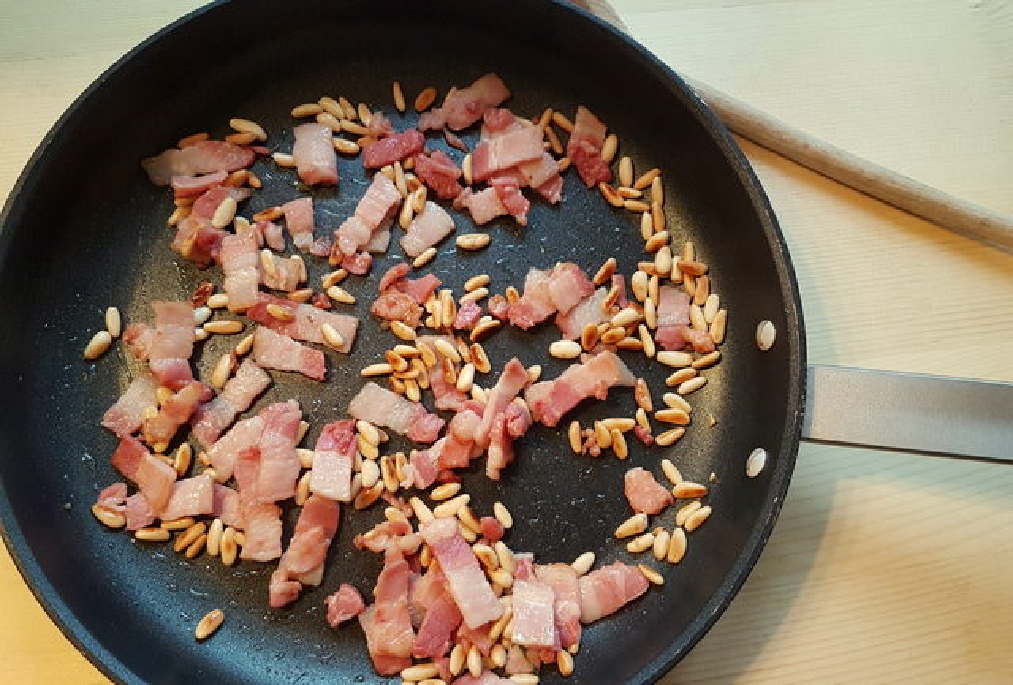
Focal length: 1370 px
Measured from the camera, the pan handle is 19 in away.
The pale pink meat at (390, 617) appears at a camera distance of 19 in.
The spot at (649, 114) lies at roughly 21 in from the camera.
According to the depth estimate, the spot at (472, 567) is 19 in from the camera.
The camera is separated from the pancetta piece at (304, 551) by 19 in.
